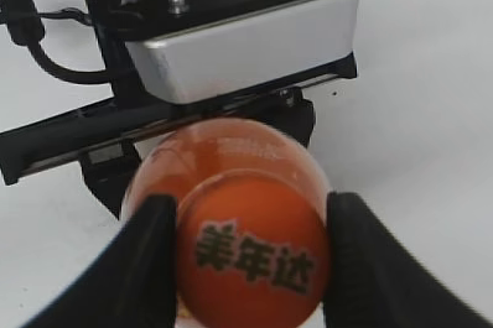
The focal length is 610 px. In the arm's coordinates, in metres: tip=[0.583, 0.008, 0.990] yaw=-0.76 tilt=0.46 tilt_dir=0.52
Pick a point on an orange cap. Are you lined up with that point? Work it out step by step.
Orange cap: at (250, 263)
Where the gripper would land: (254, 245)
Offset right in the picture ≈ -0.003 m
Offset up in the picture ≈ 0.000 m
Picture right, in the arm's axes = (cos(yaw), sin(yaw)) = (cos(-0.76), sin(-0.76)) = (0.725, -0.689)
Picture up, in the arm's axes = (-sin(yaw), cos(yaw)) = (0.689, 0.725)
Move = offset right × picture right + offset up × picture up = -0.003 × (0.725, -0.689) + 0.000 × (0.689, 0.725) = (-0.002, 0.002) m
Goal = tip + move = (0.583, 0.008) + (-0.002, 0.002) = (0.581, 0.010) m
Distance to move = √((-0.002)² + 0.002²) = 0.003 m
Lined up (within 0.02 m)? 0.003 < 0.02, so yes
